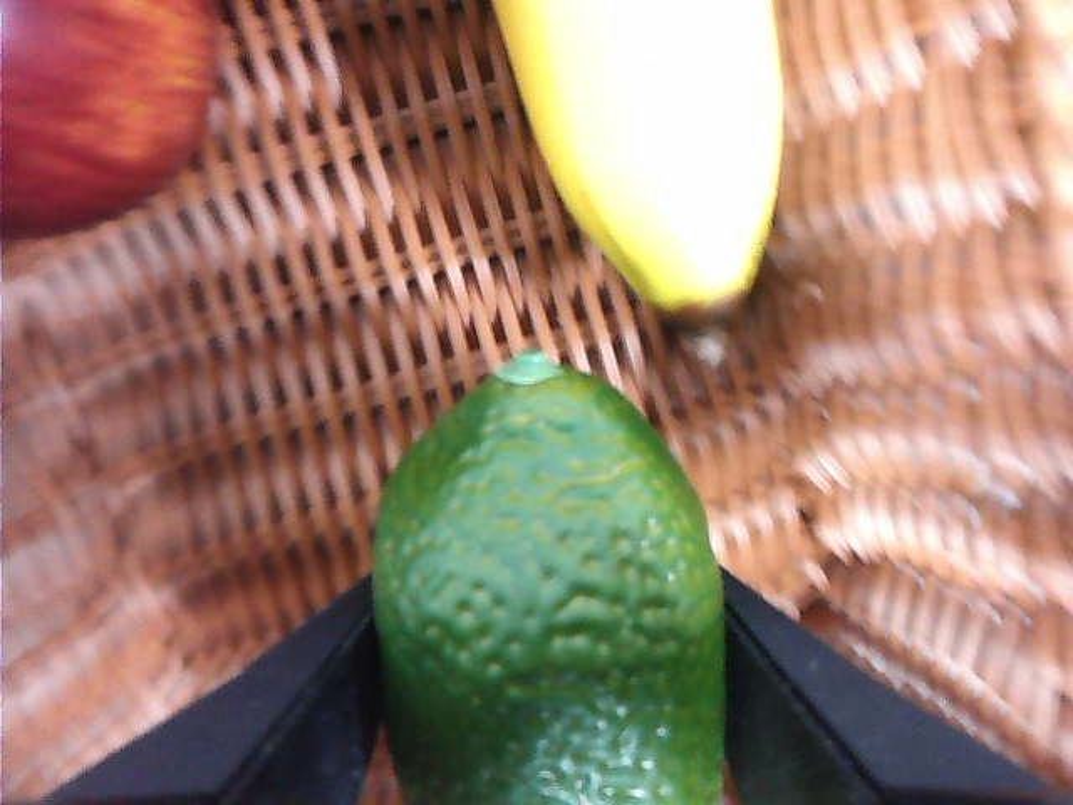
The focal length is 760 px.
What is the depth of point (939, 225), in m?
0.110
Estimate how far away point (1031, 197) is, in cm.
9.7
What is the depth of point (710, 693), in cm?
9.1
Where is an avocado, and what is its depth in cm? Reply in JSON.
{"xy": [550, 623], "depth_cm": 8.2}
